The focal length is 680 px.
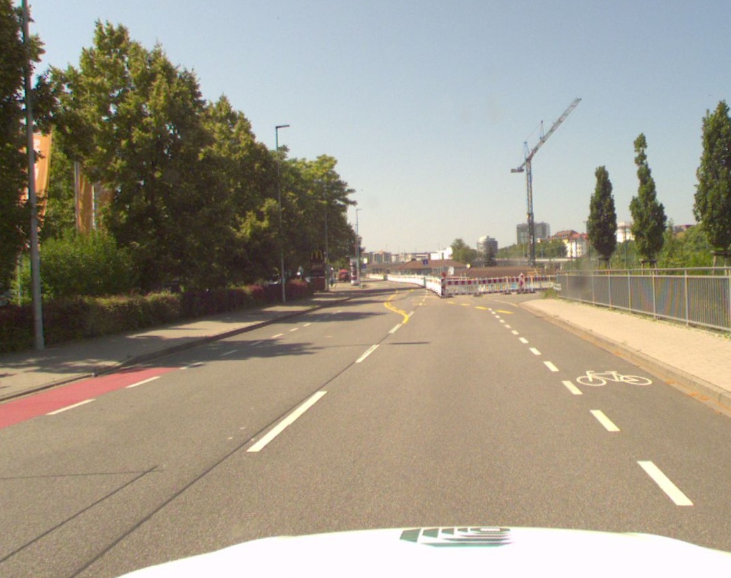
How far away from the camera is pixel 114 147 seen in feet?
82.6

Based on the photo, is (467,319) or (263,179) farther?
(263,179)

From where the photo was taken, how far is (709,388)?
7616 millimetres

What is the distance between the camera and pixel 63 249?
23074mm

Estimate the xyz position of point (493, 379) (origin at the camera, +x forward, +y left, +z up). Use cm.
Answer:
(958, -188, -128)

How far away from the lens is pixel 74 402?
973cm

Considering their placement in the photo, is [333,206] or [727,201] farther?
[333,206]

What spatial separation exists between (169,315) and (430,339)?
11.1 meters

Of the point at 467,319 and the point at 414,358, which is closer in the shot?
the point at 414,358

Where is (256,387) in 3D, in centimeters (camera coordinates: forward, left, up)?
(992, 149, -138)

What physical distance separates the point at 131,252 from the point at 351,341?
513 inches

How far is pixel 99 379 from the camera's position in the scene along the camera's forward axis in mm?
12388

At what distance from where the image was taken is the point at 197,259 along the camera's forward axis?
27790mm

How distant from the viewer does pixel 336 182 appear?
68823mm

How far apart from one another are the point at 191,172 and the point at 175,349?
12261 millimetres

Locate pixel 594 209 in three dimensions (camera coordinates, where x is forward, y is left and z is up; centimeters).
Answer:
(3060, -1083, 367)

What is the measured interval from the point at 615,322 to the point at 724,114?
20.1 feet

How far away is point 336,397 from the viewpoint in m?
8.67

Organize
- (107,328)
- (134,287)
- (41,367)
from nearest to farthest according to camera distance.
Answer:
1. (41,367)
2. (107,328)
3. (134,287)

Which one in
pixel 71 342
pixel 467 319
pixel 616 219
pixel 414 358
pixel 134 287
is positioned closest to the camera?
pixel 414 358

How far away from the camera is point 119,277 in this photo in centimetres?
2317

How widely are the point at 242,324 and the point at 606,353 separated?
548 inches

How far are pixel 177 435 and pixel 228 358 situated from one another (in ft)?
24.3
